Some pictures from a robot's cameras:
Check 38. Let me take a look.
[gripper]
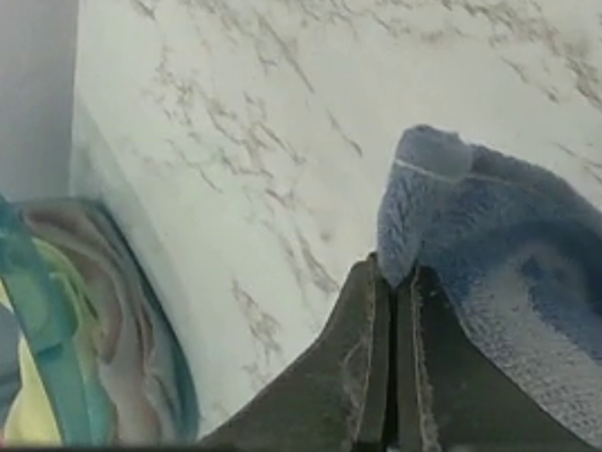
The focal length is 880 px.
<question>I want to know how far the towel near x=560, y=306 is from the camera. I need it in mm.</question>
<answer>About 147 mm</answer>
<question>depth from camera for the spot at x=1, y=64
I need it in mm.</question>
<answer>About 586 mm</answer>
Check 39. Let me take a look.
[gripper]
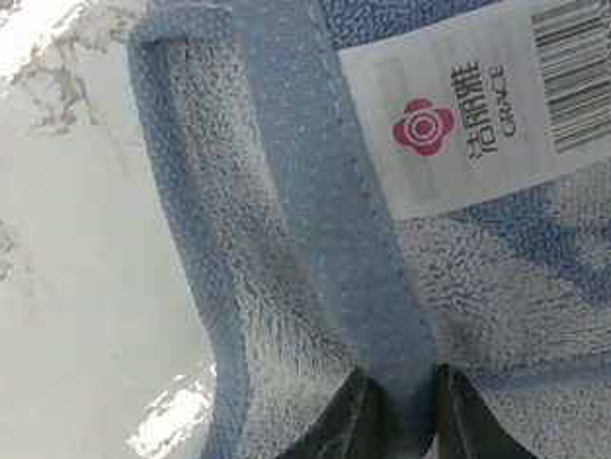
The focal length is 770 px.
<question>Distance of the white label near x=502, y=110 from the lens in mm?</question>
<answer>About 127 mm</answer>
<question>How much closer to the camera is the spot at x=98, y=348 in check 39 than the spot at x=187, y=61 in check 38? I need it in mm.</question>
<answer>280 mm</answer>
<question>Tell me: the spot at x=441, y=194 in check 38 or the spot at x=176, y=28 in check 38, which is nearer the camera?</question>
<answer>The spot at x=441, y=194 in check 38</answer>
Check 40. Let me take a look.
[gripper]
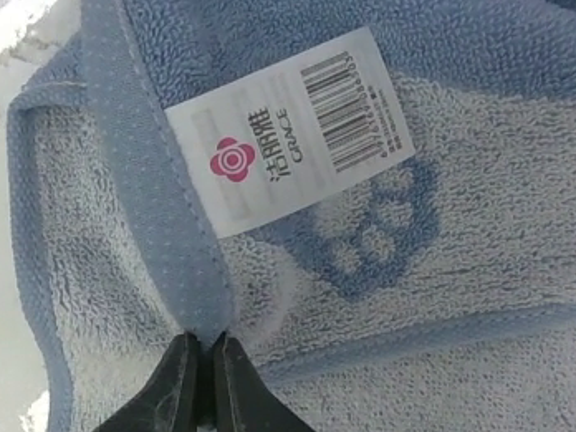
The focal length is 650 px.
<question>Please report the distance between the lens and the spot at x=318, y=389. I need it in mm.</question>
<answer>About 162 mm</answer>
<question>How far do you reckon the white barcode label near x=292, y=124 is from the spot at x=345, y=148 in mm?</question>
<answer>About 13 mm</answer>
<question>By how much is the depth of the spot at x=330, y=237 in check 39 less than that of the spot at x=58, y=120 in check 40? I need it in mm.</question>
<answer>21 mm</answer>
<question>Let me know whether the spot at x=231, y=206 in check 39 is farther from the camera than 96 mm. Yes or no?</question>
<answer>Yes</answer>
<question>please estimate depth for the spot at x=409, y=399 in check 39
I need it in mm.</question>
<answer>About 139 mm</answer>
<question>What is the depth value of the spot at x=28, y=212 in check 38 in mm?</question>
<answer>About 603 mm</answer>
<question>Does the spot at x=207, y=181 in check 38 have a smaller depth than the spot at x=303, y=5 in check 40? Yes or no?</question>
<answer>No</answer>
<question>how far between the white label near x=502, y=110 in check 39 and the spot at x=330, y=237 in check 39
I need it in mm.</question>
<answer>About 36 mm</answer>
